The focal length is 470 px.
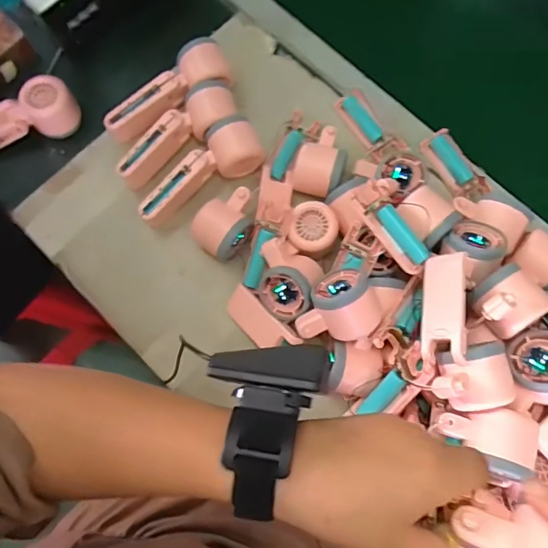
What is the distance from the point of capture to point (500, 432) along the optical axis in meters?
0.406

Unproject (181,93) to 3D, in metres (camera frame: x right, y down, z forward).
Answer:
(-0.113, -0.219, 0.573)

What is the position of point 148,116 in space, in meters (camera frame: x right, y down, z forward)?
(-0.152, -0.190, 0.571)

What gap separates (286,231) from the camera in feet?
1.684

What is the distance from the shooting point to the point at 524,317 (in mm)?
428

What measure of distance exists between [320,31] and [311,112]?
122 mm

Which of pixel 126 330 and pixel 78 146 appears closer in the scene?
pixel 126 330

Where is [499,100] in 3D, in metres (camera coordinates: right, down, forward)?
(0.302, -0.233, 0.631)

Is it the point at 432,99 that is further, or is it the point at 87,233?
the point at 432,99

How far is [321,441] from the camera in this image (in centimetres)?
24.6

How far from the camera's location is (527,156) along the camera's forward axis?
2.047 feet

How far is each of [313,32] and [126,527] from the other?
586 mm

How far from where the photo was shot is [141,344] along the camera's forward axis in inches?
21.62

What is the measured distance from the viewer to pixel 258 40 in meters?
0.601

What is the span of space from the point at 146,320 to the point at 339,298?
9.35 inches

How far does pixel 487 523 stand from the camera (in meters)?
0.240

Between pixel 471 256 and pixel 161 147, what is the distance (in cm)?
36.6

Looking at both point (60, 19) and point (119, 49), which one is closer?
point (60, 19)

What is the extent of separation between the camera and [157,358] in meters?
0.545

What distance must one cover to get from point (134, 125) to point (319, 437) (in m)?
0.458

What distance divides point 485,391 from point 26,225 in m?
0.534
